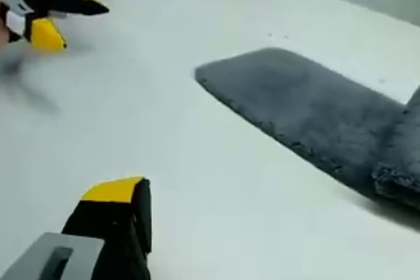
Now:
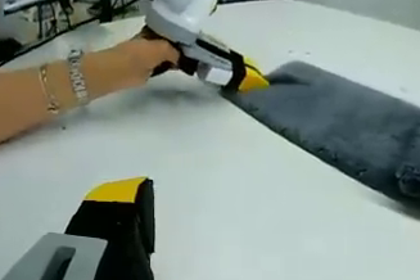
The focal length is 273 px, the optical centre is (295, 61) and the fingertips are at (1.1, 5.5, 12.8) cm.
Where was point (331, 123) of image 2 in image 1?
[309, 116]
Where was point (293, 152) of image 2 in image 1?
[269, 144]
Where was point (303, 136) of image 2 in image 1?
[279, 129]
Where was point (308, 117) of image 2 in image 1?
[285, 108]
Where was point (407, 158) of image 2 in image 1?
[384, 158]
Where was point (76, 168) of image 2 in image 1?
[55, 153]
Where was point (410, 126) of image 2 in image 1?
[388, 123]
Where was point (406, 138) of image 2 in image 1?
[384, 135]
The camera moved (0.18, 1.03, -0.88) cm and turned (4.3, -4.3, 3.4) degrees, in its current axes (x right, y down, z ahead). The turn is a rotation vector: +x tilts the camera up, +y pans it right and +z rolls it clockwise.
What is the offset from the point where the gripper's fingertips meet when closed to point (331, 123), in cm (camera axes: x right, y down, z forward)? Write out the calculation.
Match in image 1: (309, 116)
Lens distortion: too large to triangulate
Estimated depth: about 30.4 cm
Right of the camera: about 4.1 cm
Down from the camera: about 7.1 cm
From the fingertips = (right, down, depth) - fingertips = (4.1, 7.1, 30.4) - (1.1, 5.5, 12.8) = (3.0, 1.6, 17.6) cm
Would closing now pinch that exact spot? no
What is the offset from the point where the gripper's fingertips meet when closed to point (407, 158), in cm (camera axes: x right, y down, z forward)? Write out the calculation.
Match in image 1: (384, 158)
Lens distortion: too large to triangulate
Estimated depth: about 21.4 cm
Right of the camera: about 9.8 cm
Down from the camera: about 8.5 cm
From the fingertips = (right, down, depth) - fingertips = (9.8, 8.5, 21.4) - (1.1, 5.5, 12.8) = (8.7, 3.0, 8.6) cm
Would closing now pinch that exact spot? no
